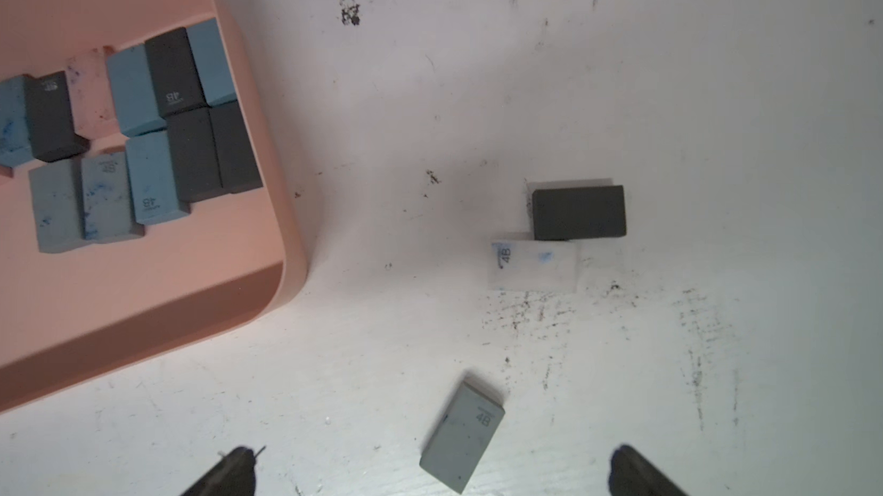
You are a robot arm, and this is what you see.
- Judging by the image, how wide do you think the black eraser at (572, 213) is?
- 25 mm
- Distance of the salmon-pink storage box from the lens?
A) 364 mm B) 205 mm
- B) 205 mm
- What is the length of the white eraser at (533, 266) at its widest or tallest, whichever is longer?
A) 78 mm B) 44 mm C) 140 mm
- B) 44 mm
